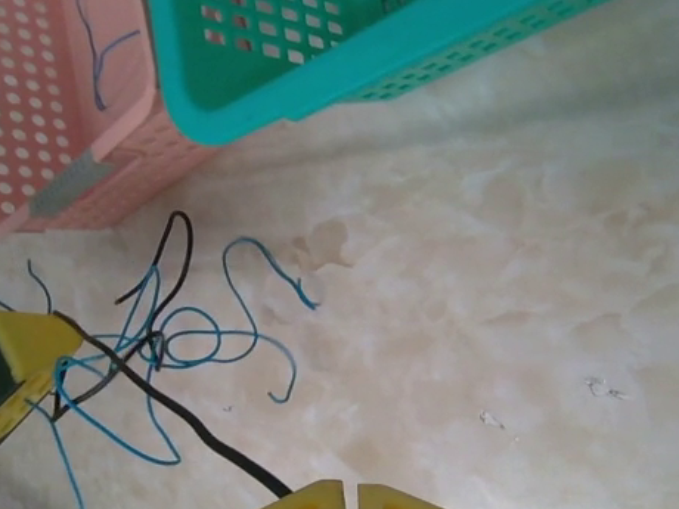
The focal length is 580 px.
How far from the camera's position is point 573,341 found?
235mm

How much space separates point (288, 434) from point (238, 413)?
4.4 cm

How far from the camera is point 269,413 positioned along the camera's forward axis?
34.5 cm

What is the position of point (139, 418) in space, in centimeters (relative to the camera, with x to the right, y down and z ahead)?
(-15.0, 12.3, 43.0)

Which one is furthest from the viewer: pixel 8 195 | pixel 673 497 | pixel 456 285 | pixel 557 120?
pixel 8 195

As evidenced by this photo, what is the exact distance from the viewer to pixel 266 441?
0.345 meters

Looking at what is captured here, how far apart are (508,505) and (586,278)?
0.349ft

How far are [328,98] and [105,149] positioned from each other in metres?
0.170

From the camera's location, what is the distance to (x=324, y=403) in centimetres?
31.9

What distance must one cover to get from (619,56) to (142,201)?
32.0 centimetres

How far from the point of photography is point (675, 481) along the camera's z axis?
209 millimetres

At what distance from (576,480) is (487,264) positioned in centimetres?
9.9

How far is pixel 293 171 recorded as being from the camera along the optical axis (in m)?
0.339

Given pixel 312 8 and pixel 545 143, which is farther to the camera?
pixel 312 8

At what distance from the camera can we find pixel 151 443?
0.420m

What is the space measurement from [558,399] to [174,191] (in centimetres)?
28.7

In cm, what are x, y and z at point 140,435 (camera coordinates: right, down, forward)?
(-14.9, 13.6, 42.8)

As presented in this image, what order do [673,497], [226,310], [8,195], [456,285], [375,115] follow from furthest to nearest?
[8,195] > [226,310] > [375,115] > [456,285] > [673,497]

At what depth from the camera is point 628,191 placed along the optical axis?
0.225 m

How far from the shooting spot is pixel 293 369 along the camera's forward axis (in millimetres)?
334

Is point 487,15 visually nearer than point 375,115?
Yes

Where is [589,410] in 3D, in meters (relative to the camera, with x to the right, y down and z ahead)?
(0.102, 0.064, 0.230)

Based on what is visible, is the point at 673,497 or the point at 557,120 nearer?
the point at 673,497
